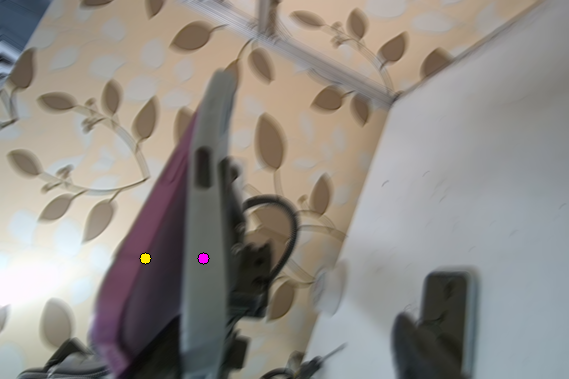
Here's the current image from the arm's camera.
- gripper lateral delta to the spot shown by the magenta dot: 1 inch left
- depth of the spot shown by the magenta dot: 3 inches
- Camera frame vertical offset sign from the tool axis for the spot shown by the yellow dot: Up
